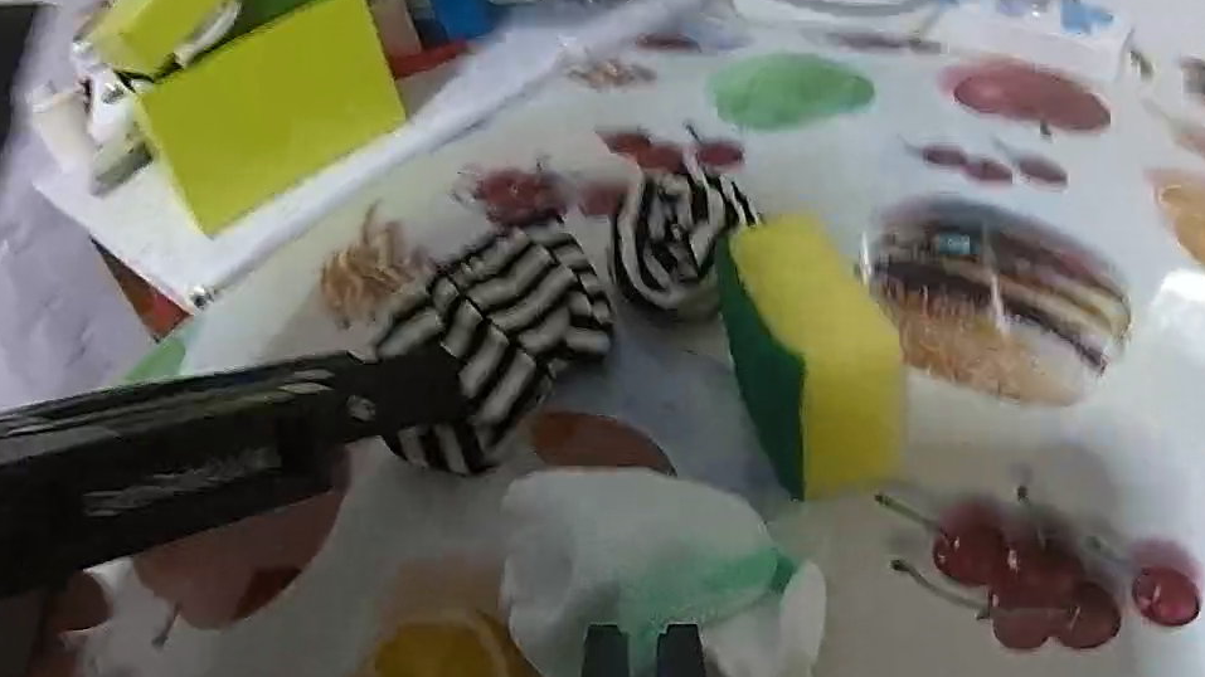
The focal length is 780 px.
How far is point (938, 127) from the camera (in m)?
0.311
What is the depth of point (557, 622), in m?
0.142
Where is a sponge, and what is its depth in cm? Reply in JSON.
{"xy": [814, 354], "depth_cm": 15.8}
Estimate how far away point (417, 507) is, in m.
0.213
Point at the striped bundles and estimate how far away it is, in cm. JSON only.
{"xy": [500, 340], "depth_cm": 21.1}
